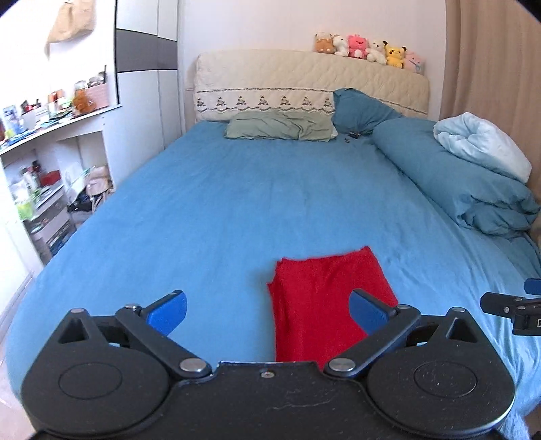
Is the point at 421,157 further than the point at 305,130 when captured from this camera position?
No

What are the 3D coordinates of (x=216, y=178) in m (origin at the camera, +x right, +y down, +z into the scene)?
(-0.184, -0.201, 0.873)

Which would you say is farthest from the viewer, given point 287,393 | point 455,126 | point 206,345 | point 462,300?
point 455,126

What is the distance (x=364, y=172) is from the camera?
0.96 metres

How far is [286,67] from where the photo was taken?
1433 mm

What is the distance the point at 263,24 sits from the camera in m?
1.31

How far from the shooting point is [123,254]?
0.52m

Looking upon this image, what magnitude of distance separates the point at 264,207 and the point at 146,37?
49.33 inches

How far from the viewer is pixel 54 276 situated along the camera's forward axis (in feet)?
1.41

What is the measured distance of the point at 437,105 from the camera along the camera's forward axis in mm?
1355

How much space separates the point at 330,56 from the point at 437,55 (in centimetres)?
85.5

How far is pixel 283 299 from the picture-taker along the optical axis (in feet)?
1.35

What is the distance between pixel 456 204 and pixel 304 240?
51.4cm

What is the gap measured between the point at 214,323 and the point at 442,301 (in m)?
0.45

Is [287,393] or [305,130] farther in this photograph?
[305,130]

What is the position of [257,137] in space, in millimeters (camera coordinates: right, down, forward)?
(-59, -540, 1321)

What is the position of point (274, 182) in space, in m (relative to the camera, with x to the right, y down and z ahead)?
(0.021, -0.179, 0.854)

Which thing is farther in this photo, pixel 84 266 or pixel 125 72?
pixel 125 72

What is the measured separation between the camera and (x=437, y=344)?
0.198 feet

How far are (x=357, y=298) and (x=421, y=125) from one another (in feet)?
4.29

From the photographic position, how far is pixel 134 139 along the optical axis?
1098mm

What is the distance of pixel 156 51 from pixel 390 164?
58.68 inches

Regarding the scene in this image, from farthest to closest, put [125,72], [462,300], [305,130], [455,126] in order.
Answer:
[305,130], [125,72], [455,126], [462,300]
